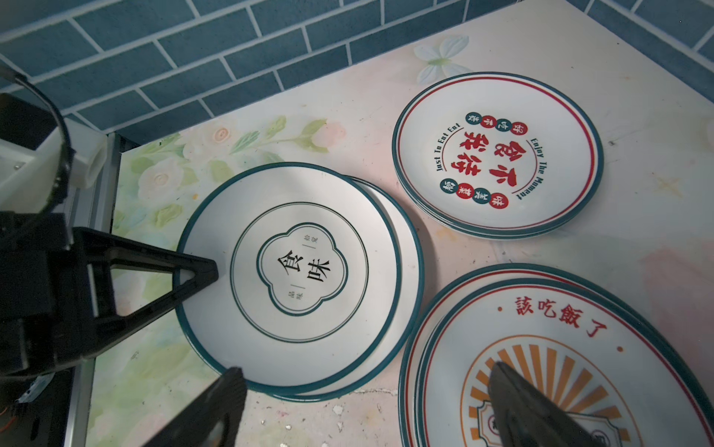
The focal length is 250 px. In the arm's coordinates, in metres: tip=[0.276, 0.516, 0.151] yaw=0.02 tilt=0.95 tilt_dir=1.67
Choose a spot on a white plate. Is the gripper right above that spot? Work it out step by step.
White plate: pixel (380, 357)
Where the gripper would land: (377, 376)
Error right in the image ≈ 0.002 m
Error up in the image ≈ 0.012 m
Image right, in the arm's axes = (cos(yaw), sin(yaw)) = (cos(0.02), sin(0.02)) = (1.000, 0.020)
Image up, in the arm's axes = (-sin(yaw), cos(yaw)) = (-0.020, 1.000)
Move = error right × image right + error up × image up = 0.002 × (1.000, 0.020) + 0.012 × (-0.020, 1.000) = (0.002, 0.012) m
New position = tip + move = (0.276, 0.516) + (0.002, 0.012) = (0.278, 0.528) m
Distance to move = √(0.002² + 0.012²) = 0.012 m
Lined up (within 0.02 m)? 0.012 < 0.02, so yes
